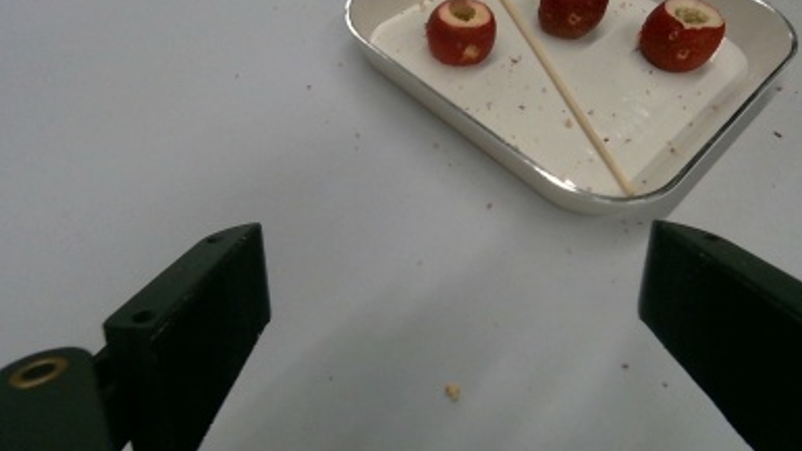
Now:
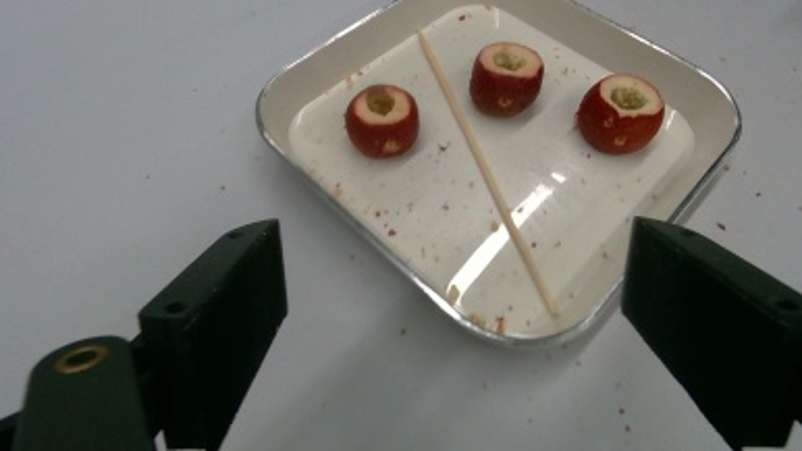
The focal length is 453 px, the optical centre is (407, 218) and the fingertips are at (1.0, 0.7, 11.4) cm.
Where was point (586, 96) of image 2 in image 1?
[651, 15]
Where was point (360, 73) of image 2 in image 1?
out of view
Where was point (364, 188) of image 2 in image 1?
[445, 88]
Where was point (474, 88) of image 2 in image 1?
[544, 8]
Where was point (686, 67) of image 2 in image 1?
out of view
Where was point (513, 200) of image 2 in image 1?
[584, 104]
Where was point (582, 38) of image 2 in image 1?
out of view
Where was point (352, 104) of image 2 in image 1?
[435, 12]
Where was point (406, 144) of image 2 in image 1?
[484, 51]
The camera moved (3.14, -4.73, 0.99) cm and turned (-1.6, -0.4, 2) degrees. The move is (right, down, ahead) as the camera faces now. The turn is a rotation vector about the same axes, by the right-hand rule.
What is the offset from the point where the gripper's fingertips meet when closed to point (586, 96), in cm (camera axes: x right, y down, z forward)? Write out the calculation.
In image 1: (651, 15)
Lens distortion: small
With the camera's turn undone = (651, 15) rotated by (1.6, 0.4, -2) degrees = (651, -10)
Parallax in y = -10 − 96 = -106 px
Pixels from centre = -10 − 218 = -228 px
Depth = (focal length × move down − pixels from centre × move ahead) ÷ parallax = (453 × (-4.73) − (-228) × 0.99) ÷ (-106) = (-2142.69 − (-225.72)) ÷ (-106) = -1916.97 ÷ (-106) = 18.1 cm
Right of the camera = (x − centre x) × depth ÷ focal length = (586 − 407) × 18.1 ÷ 453 = 7.2 cm
Down from the camera = (y − centre y) × depth ÷ focal length = (96 − 218) × 18.1 ÷ 453 = -4.9 cm
Offset = (right, down, depth) − fingertips = (7.2, -4.9, 18.1) − (1.0, 0.7, 11.4) = (6.2, -5.6, 6.7) cm
Between the fingers? no
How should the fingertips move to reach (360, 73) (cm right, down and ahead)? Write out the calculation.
In image 1: out of view, so can't triangulate
Estimated depth ≈ 20.7 cm
Right of the camera = (x − centre x) × depth ÷ focal length = (360 − 407) × 20.7 ÷ 453 = -2.1 cm
Down from the camera = (y − centre y) × depth ÷ focal length = (73 − 218) × 20.7 ÷ 453 = -6.6 cm
Offset = (right, down, depth) − fingertips = (-2.1, -6.6, 20.7) − (1.0, 0.7, 11.4) = (-3.1, -7.3, 9.3) cm
Between the fingers? no
